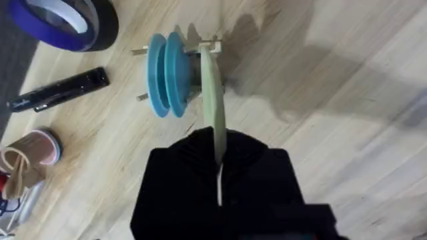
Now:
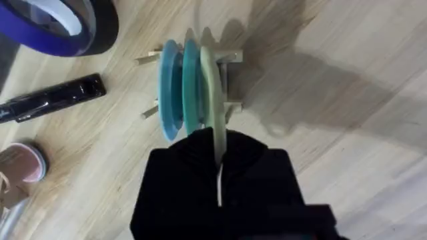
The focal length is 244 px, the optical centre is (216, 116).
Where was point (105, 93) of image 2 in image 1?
[108, 84]
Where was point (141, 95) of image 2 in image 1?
[139, 84]
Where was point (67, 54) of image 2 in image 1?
[75, 49]
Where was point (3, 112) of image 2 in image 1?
[24, 101]
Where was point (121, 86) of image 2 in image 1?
[121, 77]
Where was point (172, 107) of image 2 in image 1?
[157, 86]
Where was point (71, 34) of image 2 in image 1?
[78, 32]
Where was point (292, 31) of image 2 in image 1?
[262, 24]
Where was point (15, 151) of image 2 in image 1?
[34, 137]
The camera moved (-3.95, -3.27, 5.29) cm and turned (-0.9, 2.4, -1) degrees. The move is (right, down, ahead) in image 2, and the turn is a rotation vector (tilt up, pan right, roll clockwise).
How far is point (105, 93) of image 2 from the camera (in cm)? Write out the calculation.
Match in image 1: (108, 84)
Lens distortion: small
Without the rotation = (108, 84) rotated by (0.9, -2.4, 1) degrees = (96, 77)
Disparity in y = 77 - 93 = -16 px
Pixels from centre = 77 - 116 = -39 px
Depth = (focal length · move down - pixels from centre · move ahead) / disparity = (244 · (-3.27) - (-39) · 5.29) / (-16) = (-797.88 - (-206.31)) / (-16) = -591.57 / (-16) = 37.0 cm
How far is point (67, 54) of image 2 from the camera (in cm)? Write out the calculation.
Match in image 1: (75, 49)
Lens distortion: small
Without the rotation = (75, 49) rotated by (0.9, -2.4, 1) degrees = (62, 40)
Disparity in y = 40 - 54 = -14 px
Pixels from centre = 40 - 116 = -76 px
Depth = (focal length · move down - pixels from centre · move ahead) / disparity = (244 · (-3.27) - (-76) · 5.29) / (-14) = (-797.88 - (-402.04)) / (-14) = -395.84 / (-14) = 28.3 cm
